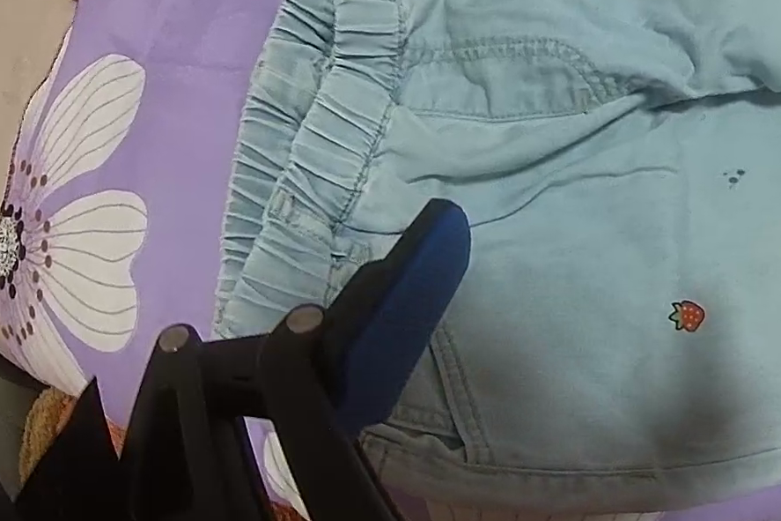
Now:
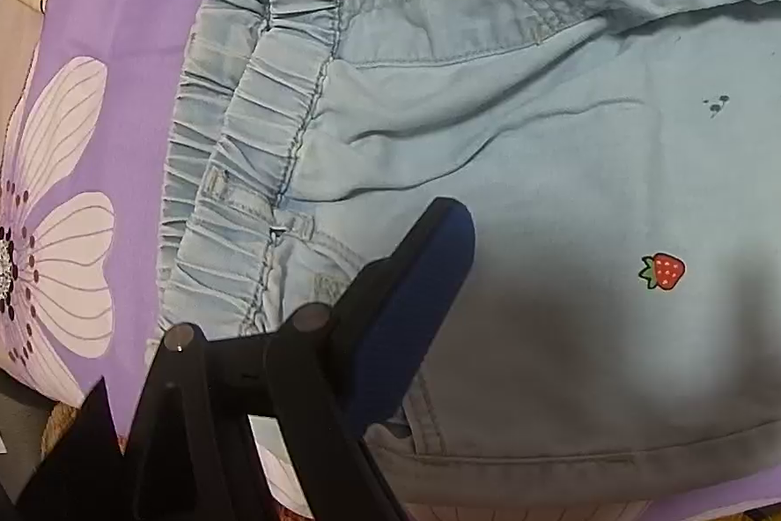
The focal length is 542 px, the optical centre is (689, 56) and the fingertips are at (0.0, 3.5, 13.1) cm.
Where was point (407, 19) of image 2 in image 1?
[465, 76]
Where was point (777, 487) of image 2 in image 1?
[775, 509]
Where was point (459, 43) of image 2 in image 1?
[514, 104]
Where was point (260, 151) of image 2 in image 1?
[325, 181]
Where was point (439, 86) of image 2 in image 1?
[496, 141]
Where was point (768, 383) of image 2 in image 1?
[771, 415]
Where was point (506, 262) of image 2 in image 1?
[550, 298]
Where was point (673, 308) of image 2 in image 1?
[693, 347]
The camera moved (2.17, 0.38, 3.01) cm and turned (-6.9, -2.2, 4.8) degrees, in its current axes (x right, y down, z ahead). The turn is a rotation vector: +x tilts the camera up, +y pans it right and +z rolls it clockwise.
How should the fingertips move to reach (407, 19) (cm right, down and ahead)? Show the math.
In image 1: (465, 76)
Lens distortion: too large to triangulate
Estimated depth: about 17.9 cm
Right of the camera: about -10.3 cm
Down from the camera: about -1.3 cm
From the fingertips = (right, down, depth) - fingertips = (-10.3, -1.3, 17.9) - (0.0, 3.5, 13.1) = (-10.3, -4.8, 4.8) cm
Between the fingers? no
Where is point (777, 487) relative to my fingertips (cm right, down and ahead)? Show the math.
In image 1: (775, 509)
Lens distortion: too large to triangulate
Estimated depth: about 14.8 cm
Right of the camera: about 3.2 cm
Down from the camera: about 15.6 cm
From the fingertips = (right, down, depth) - fingertips = (3.2, 15.6, 14.8) - (0.0, 3.5, 13.1) = (3.2, 12.1, 1.7) cm
Between the fingers? no
